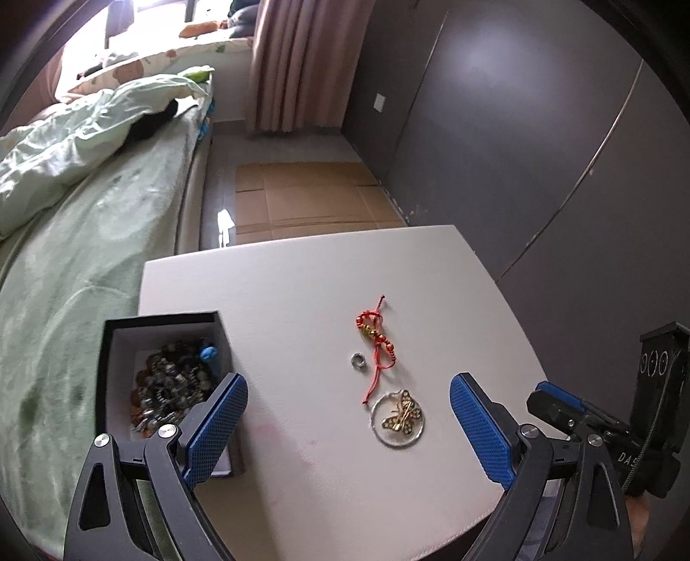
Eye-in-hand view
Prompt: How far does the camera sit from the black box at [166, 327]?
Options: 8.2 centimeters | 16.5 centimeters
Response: 16.5 centimeters

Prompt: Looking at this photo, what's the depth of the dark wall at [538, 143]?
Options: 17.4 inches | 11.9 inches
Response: 17.4 inches

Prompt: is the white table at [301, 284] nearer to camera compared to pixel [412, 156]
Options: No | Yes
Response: Yes

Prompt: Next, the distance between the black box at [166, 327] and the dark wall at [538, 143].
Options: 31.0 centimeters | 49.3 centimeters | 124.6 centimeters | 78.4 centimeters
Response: 78.4 centimeters

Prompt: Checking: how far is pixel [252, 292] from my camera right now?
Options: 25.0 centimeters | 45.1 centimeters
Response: 25.0 centimeters

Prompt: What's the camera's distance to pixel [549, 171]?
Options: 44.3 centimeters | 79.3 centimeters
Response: 44.3 centimeters

